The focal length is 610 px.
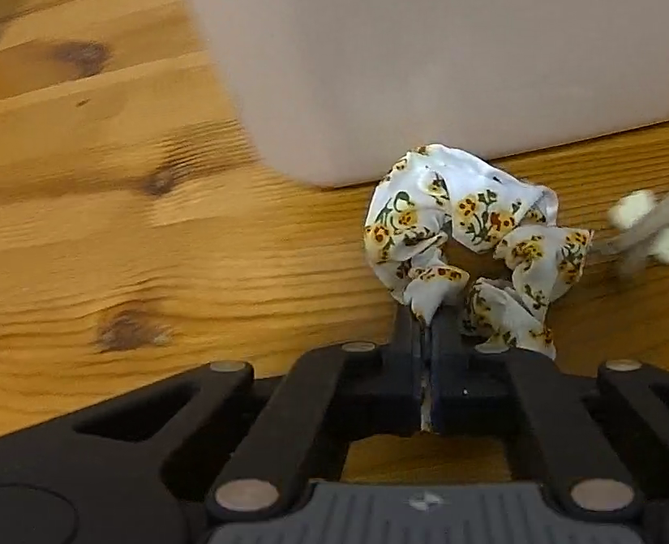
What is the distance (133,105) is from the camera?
0.254 meters

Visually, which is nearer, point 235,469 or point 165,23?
point 235,469

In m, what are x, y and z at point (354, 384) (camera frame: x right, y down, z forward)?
(0.003, 0.020, 0.105)

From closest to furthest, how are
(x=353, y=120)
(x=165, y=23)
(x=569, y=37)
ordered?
1. (x=569, y=37)
2. (x=353, y=120)
3. (x=165, y=23)

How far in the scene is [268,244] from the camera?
0.676ft

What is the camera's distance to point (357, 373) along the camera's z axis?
108 millimetres

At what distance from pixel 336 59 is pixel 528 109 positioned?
0.216ft

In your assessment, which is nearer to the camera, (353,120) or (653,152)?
(353,120)

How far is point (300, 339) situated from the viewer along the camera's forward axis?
7.34 inches

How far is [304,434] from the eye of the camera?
0.079 m

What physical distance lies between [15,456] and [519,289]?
0.391 ft

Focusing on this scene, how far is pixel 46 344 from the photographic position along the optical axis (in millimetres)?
199

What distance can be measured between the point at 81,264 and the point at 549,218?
16.4 cm

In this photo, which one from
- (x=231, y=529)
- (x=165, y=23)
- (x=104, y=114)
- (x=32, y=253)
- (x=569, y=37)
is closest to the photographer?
(x=231, y=529)

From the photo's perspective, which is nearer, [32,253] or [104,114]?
[32,253]

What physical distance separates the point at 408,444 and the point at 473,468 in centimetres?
1.9

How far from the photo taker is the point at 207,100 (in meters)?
0.247

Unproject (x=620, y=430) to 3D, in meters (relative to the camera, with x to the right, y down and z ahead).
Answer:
(0.042, 0.025, 0.082)

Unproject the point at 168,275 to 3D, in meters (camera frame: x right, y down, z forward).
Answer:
(-0.058, 0.002, 0.206)

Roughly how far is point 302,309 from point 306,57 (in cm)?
8.0

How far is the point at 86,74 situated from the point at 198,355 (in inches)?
6.54

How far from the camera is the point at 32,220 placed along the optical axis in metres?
0.229

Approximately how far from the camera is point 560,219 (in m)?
0.191
